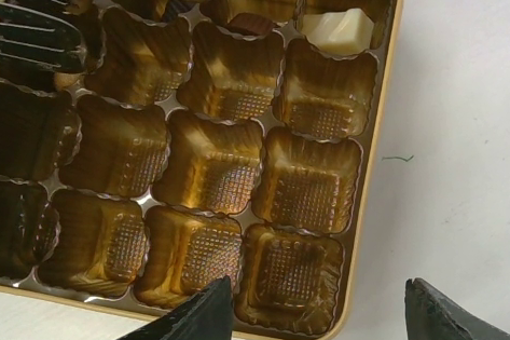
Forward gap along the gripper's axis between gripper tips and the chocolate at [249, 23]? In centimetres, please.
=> 14.5 cm.
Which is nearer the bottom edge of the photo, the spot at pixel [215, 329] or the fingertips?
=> The spot at pixel [215, 329].
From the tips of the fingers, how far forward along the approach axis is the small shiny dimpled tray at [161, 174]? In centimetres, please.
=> 6.7 cm.
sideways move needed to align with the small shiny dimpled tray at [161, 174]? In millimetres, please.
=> 69 mm to the left.
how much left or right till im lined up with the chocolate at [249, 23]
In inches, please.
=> 1.4 in to the left.
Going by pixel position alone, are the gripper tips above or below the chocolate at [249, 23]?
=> Below.
